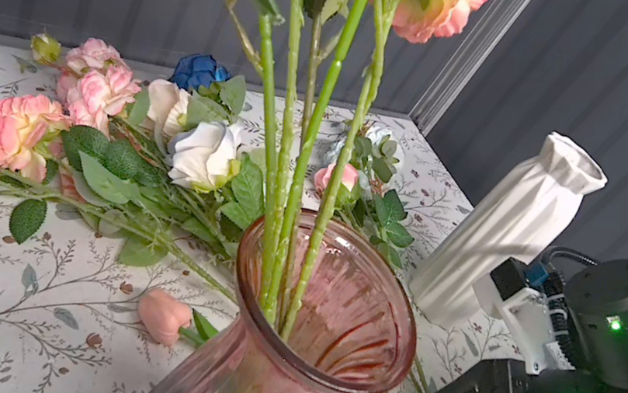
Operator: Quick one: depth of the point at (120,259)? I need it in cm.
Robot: 46.1 cm.
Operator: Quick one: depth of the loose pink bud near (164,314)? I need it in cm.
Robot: 42.0 cm.
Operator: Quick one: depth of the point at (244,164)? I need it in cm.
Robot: 48.9 cm.
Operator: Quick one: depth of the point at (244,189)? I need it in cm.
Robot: 48.1 cm.
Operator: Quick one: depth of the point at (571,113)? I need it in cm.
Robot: 82.8 cm.
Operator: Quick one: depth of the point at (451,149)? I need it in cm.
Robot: 101.0 cm.
